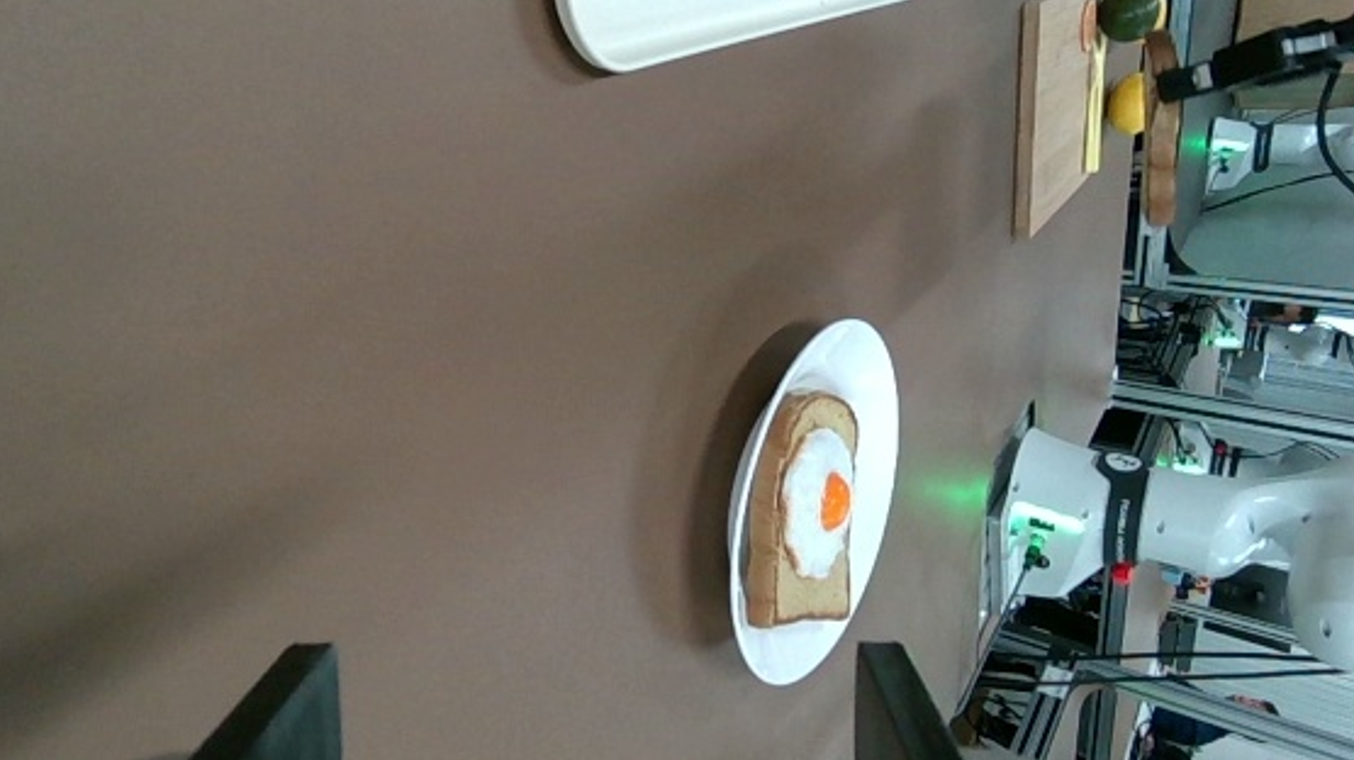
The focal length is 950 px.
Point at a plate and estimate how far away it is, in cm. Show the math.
Location: (838, 376)
Edge pixels: (769, 684), (850, 320)
Apparent size = √((850 − 769)² + (684 − 320)²) = 373 px
Physical size ≈ 21.9 cm
Distance from the camera = focal length × physical size ÷ apparent size = 950 × 21.9 ÷ 373 = 55.8 cm
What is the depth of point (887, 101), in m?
0.66
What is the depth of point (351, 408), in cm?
31.2
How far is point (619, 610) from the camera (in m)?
0.46
